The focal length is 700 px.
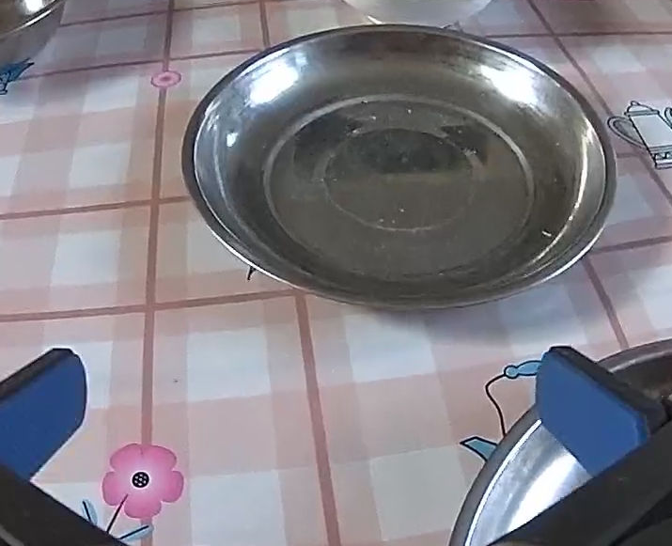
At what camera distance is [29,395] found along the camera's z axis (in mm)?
119

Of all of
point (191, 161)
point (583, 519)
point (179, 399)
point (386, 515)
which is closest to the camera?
point (583, 519)

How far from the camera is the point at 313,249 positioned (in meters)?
0.326

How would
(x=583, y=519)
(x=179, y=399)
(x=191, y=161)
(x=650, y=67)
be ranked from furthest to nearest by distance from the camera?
(x=650, y=67) → (x=191, y=161) → (x=179, y=399) → (x=583, y=519)

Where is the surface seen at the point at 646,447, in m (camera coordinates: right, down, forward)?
(0.040, 0.024, 0.084)

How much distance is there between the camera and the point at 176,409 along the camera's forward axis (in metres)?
0.275

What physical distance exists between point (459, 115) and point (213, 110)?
138 mm

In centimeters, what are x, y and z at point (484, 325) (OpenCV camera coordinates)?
(6.4, 2.3, 29.8)

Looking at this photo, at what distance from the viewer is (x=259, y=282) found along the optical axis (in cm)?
31.6

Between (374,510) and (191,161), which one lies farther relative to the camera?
(191,161)

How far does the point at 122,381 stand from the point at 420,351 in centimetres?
12.4

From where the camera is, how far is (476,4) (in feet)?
1.348

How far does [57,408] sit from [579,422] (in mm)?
100

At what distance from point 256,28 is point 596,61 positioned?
0.770 feet

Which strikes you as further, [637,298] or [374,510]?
[637,298]

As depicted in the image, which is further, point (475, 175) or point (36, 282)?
point (475, 175)

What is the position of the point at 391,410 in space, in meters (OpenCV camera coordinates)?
(0.022, 0.054, 0.273)

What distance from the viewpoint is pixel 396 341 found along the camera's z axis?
294 mm

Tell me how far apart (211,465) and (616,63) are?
364 millimetres

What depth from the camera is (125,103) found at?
15.94 inches

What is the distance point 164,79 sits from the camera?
1.380 feet

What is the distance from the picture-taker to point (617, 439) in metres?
0.108

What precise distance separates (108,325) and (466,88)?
23.8cm
